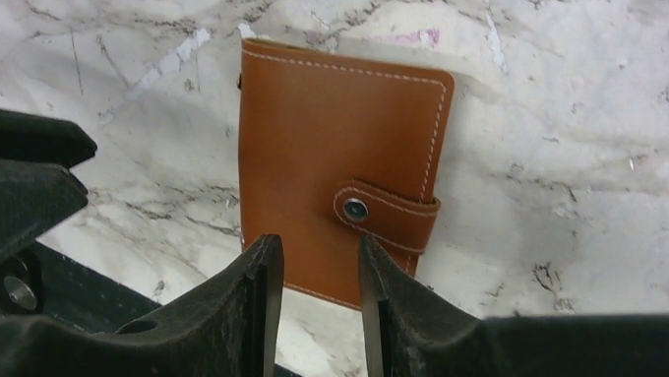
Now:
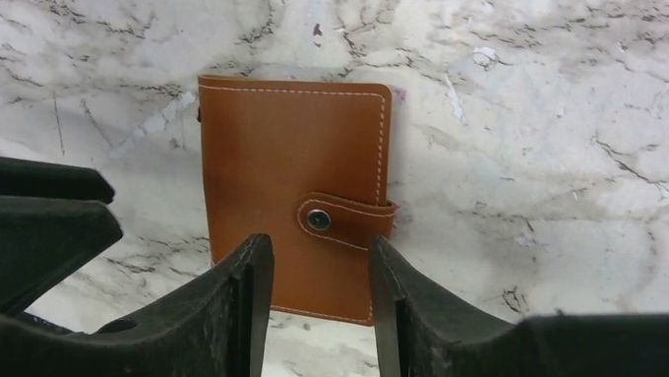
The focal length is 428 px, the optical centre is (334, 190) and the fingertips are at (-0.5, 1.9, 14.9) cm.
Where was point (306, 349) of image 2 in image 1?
[319, 310]
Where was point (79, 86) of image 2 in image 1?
[94, 20]
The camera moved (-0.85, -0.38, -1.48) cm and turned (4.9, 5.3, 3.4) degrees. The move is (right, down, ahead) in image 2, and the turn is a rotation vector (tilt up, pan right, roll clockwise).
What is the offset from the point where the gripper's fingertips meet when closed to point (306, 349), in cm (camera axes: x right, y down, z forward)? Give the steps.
In image 1: (319, 310)
Lens distortion: small
Corrected for the turn = (319, 310) rotated by (-4.9, -5.3, -3.4) degrees = (287, 353)
Parallax in x = 287 - 306 = -19 px
Pixels from centre = 287 - 334 = -47 px
Depth = (focal length * move right - pixels from centre * move ahead) / parallax = (428 * (-0.85) - (-47) * (-1.48)) / (-19) = (-363.8 - 69.56) / (-19) = -433.36 / (-19) = 22.8 cm
Right of the camera = (x - centre x) * depth / focal length = (306 - 334) * 22.8 / 428 = -1.5 cm
Down from the camera = (y - centre y) * depth / focal length = (349 - 190) * 22.8 / 428 = 8.5 cm
From the fingertips = (right, down, depth) - fingertips = (-1.5, 8.5, 22.8) - (-0.5, 1.9, 14.9) = (-1.0, 6.6, 7.9) cm
Would closing now pinch that exact spot? no
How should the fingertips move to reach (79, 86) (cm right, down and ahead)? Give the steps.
In image 1: (94, 20)
Lens distortion: small
Corrected for the turn = (94, 20) rotated by (-4.9, -5.3, -3.4) degrees = (38, 68)
Parallax in x = 38 - 79 = -41 px
Pixels from centre = 38 - 334 = -296 px
Depth = (focal length * move right - pixels from centre * move ahead) / parallax = (428 * (-0.85) - (-296) * (-1.48)) / (-41) = (-363.8 - 438.08) / (-41) = -801.88 / (-41) = 19.6 cm
Right of the camera = (x - centre x) * depth / focal length = (79 - 334) * 19.6 / 428 = -11.7 cm
Down from the camera = (y - centre y) * depth / focal length = (86 - 190) * 19.6 / 428 = -4.8 cm
From the fingertips = (right, down, depth) - fingertips = (-11.7, -4.8, 19.6) - (-0.5, 1.9, 14.9) = (-11.2, -6.7, 4.7) cm
Would closing now pinch that exact spot? no
